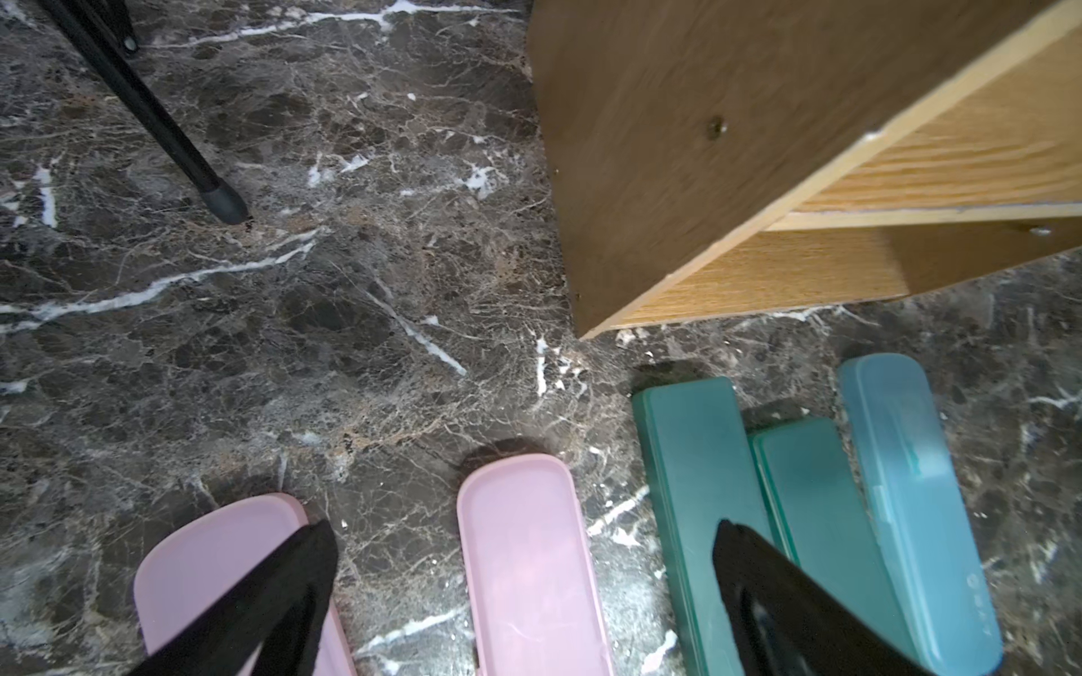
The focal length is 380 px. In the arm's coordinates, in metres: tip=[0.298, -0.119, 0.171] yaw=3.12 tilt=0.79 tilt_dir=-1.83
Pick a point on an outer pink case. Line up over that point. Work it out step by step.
Outer pink case: at (539, 625)
Going straight down, the gripper lands at: (478, 490)
Offset right in the image ~ 0.036 m
Offset up in the image ~ -0.068 m
Image right, in the arm's axes = (cos(yaw), sin(yaw)) = (cos(3.12), sin(3.12)) = (-1.000, 0.022)
Image up, in the arm's axes = (-sin(yaw), cos(yaw)) = (-0.022, -1.000)
Move = offset right * image right + offset up * image up = 0.036 * (-1.000, 0.022) + (-0.068) * (-0.022, -1.000) = (-0.035, 0.069) m
Target = tip + move = (0.298, -0.119) + (-0.035, 0.069) = (0.263, -0.050) m
Distance to move = sqrt((-0.035)**2 + 0.069**2) = 0.077 m
Already lined up (within 0.02 m)? 0.077 >= 0.02, so no
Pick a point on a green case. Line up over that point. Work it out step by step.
Green case: at (696, 454)
Going straight down, the gripper lands at: (478, 490)
Offset right in the image ~ 0.142 m
Offset up in the image ~ 0.017 m
Image right, in the arm's axes = (cos(yaw), sin(yaw)) = (cos(3.12), sin(3.12)) = (-1.000, 0.022)
Image up, in the arm's axes = (-sin(yaw), cos(yaw)) = (-0.022, -1.000)
Move = offset right * image right + offset up * image up = 0.142 * (-1.000, 0.022) + 0.017 * (-0.022, -1.000) = (-0.142, -0.014) m
Target = tip + move = (0.298, -0.119) + (-0.142, -0.014) = (0.156, -0.133) m
Distance to move = sqrt((-0.142)**2 + (-0.014)**2) = 0.143 m
Already lined up (within 0.02 m)? 0.143 >= 0.02, so no
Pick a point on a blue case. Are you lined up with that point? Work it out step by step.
Blue case: at (914, 498)
Going straight down, the gripper lands at: (478, 490)
Offset right in the image ~ 0.327 m
Offset up in the image ~ -0.015 m
Image right, in the arm's axes = (cos(yaw), sin(yaw)) = (cos(3.12), sin(3.12)) = (-1.000, 0.022)
Image up, in the arm's axes = (-sin(yaw), cos(yaw)) = (-0.022, -1.000)
Move = offset right * image right + offset up * image up = 0.327 * (-1.000, 0.022) + (-0.015) * (-0.022, -1.000) = (-0.327, 0.022) m
Target = tip + move = (0.298, -0.119) + (-0.327, 0.022) = (-0.029, -0.097) m
Distance to move = sqrt((-0.327)**2 + 0.022**2) = 0.328 m
Lined up (within 0.02 m)? 0.328 >= 0.02, so no
